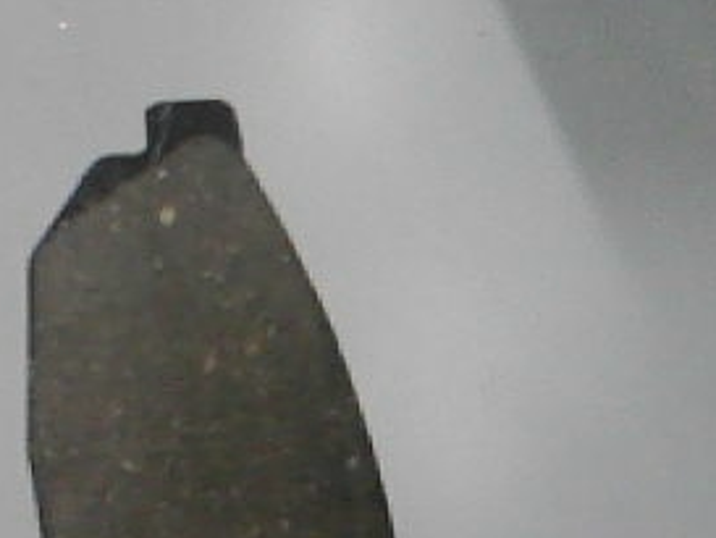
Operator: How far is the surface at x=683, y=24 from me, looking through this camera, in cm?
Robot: 230.3 cm
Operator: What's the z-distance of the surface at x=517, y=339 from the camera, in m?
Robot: 1.651 m
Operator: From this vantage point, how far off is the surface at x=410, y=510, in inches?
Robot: 55.4 in
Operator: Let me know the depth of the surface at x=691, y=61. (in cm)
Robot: 222.2 cm
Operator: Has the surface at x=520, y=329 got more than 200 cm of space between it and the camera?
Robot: no
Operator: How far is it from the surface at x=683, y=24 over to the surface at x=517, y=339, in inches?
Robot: 35.2 in
